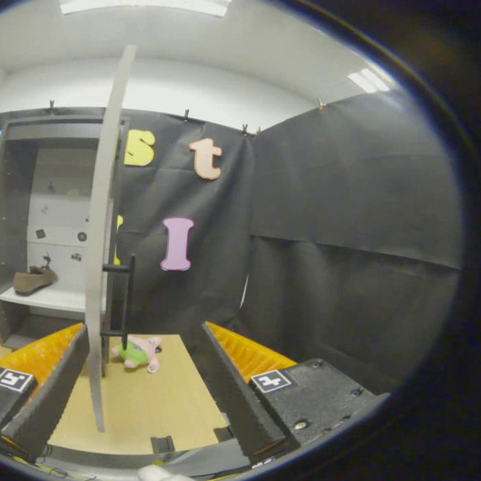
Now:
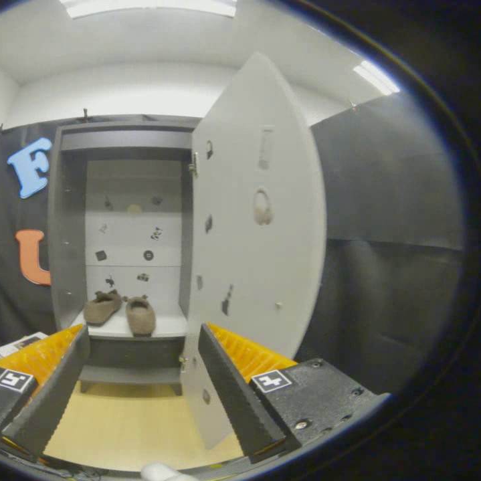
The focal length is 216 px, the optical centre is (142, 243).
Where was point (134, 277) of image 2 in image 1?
[69, 256]
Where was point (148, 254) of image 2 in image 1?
[81, 235]
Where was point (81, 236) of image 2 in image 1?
[24, 215]
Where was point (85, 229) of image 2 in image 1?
[29, 209]
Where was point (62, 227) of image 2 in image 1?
[2, 207]
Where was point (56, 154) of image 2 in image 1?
[1, 143]
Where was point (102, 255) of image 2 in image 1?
[41, 234]
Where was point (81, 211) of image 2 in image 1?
[27, 193]
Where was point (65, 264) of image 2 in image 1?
[2, 239]
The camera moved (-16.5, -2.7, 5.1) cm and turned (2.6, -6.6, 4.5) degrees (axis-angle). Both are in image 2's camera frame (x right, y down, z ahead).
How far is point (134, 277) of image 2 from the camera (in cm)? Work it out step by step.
Match in image 1: (69, 256)
Lens distortion: too large to triangulate
Depth: about 79.4 cm
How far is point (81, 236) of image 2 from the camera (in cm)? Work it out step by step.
Match in image 1: (24, 215)
Lens distortion: too large to triangulate
Depth: about 74.5 cm
